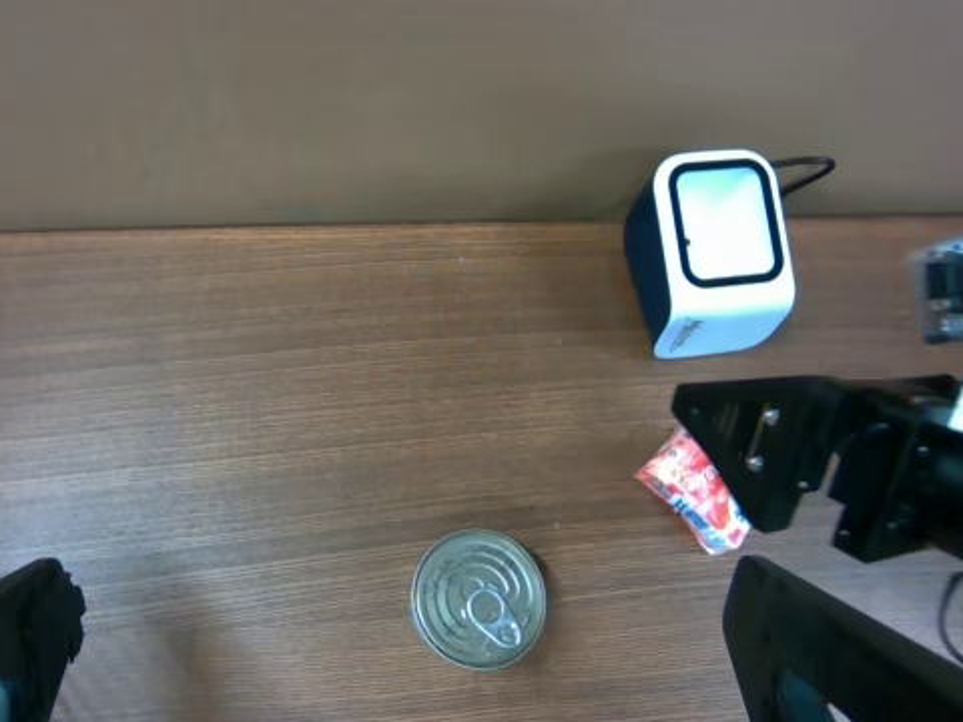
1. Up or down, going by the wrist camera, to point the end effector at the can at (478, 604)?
Down.
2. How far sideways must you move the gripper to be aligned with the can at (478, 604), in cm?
4.2 cm right.
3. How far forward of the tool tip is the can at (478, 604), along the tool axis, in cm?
About 19.5 cm.
